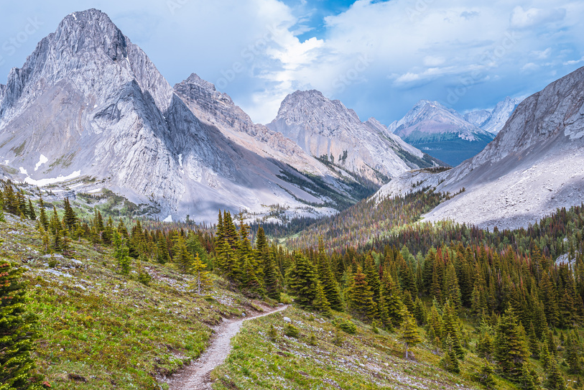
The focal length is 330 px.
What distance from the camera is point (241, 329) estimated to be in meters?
29.1

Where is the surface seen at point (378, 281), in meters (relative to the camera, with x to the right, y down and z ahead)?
(17.32, 17.68, 65.02)

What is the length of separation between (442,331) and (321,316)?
2284cm

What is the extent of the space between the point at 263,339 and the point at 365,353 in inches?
539

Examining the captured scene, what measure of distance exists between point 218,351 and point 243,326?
7936mm

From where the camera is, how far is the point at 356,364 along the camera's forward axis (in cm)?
2884

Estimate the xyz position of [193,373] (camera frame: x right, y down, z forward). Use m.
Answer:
(-5.83, 10.60, 18.57)

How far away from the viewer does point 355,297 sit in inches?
2271

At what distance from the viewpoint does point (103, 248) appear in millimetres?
56844

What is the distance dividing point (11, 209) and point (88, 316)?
69096mm

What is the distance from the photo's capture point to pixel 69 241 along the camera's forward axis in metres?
46.2

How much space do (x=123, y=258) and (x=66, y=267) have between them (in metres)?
6.95

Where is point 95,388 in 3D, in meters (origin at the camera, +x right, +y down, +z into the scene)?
(-7.65, 7.54, 12.05)

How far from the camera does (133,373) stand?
1515cm

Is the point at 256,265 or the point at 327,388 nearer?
the point at 327,388

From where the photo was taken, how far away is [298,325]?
1557 inches

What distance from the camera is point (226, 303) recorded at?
42052 mm

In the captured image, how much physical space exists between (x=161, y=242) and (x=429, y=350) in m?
58.2

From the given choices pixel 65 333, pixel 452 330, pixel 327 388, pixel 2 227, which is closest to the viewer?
pixel 65 333

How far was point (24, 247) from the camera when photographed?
32890mm

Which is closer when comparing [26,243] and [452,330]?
[26,243]

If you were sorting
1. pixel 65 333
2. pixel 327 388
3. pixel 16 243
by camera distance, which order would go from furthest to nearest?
pixel 16 243
pixel 327 388
pixel 65 333
